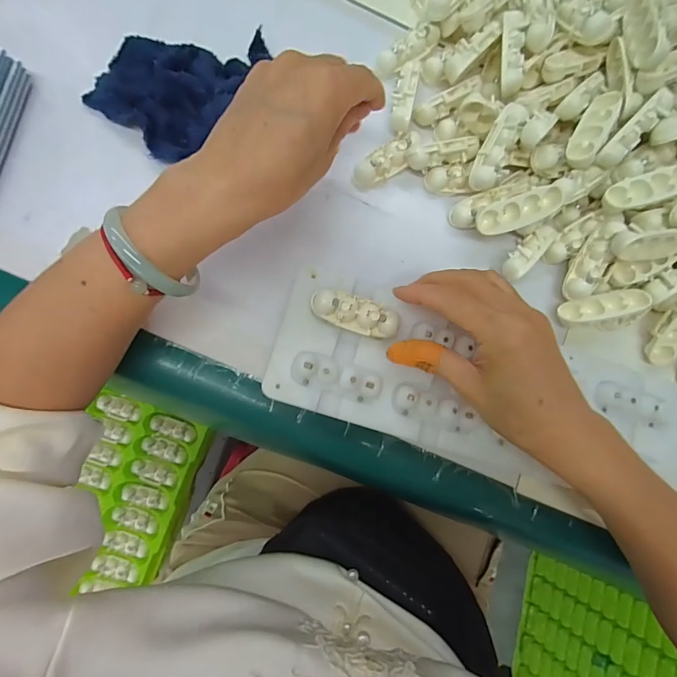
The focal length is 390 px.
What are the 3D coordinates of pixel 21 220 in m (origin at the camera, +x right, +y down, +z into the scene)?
(-0.227, -0.084, 0.282)

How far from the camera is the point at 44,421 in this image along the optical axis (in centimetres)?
22.1

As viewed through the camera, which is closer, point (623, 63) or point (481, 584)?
point (623, 63)

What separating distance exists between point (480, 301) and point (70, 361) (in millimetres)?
224

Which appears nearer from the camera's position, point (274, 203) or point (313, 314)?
point (274, 203)

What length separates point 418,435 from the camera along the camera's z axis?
0.908 feet

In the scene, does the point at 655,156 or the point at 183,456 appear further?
the point at 183,456

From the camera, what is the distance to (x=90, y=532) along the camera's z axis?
0.784ft

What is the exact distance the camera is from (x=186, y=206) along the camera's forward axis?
19.7 cm

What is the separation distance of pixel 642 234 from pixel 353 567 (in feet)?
1.091

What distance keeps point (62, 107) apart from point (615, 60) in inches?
16.39

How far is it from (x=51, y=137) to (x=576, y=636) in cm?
137.1

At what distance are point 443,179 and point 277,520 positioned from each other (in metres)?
0.373

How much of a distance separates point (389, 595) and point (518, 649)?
112.2cm

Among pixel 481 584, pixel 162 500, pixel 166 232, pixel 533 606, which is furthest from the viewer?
pixel 533 606

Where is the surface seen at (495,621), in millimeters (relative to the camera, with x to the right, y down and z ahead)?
(471, 847, 1175)

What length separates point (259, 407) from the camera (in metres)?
0.291

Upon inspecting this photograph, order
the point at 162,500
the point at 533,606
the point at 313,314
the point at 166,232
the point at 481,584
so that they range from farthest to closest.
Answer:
the point at 533,606, the point at 162,500, the point at 481,584, the point at 313,314, the point at 166,232

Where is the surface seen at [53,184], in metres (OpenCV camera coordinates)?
(-0.208, -0.112, 0.286)

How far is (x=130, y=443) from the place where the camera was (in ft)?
1.681

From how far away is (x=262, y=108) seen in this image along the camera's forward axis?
7.69 inches

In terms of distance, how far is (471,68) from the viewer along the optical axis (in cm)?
33.7

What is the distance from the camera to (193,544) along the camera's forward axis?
1.415ft
